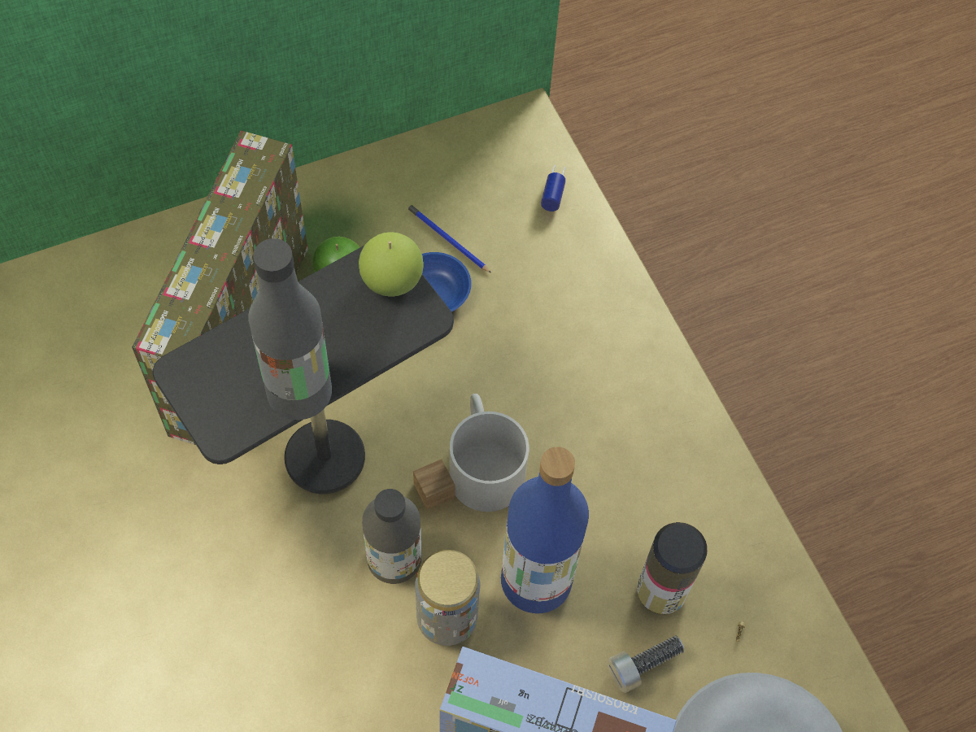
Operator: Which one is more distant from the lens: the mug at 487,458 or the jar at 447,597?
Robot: The mug.
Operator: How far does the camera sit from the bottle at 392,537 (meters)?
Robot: 1.36m.
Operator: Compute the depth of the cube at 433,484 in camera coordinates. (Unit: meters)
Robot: 1.48m.
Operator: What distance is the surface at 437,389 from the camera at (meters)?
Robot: 1.57m.
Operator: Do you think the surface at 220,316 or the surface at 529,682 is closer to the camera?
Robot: The surface at 529,682.
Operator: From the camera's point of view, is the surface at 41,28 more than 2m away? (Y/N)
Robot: N.
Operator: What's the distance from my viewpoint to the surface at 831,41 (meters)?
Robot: 3.06m.
